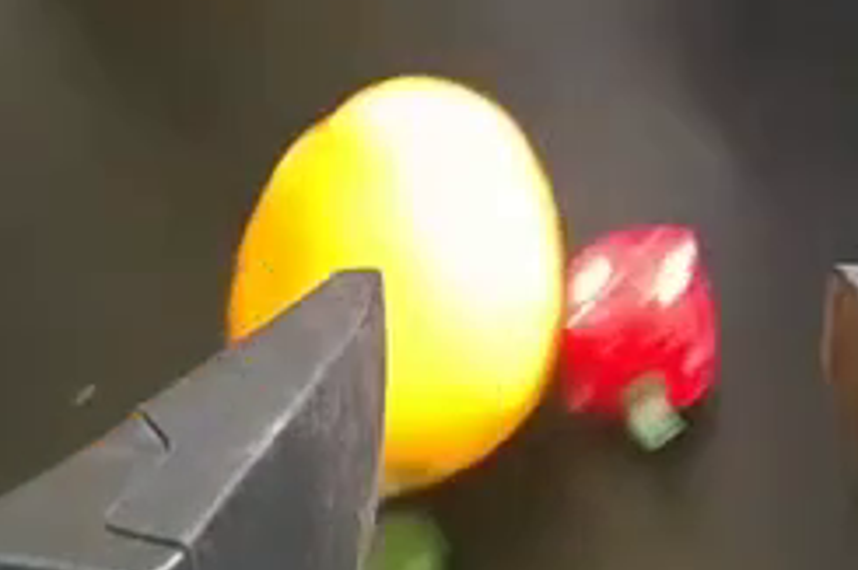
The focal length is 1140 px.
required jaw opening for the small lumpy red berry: 2.9 centimeters.
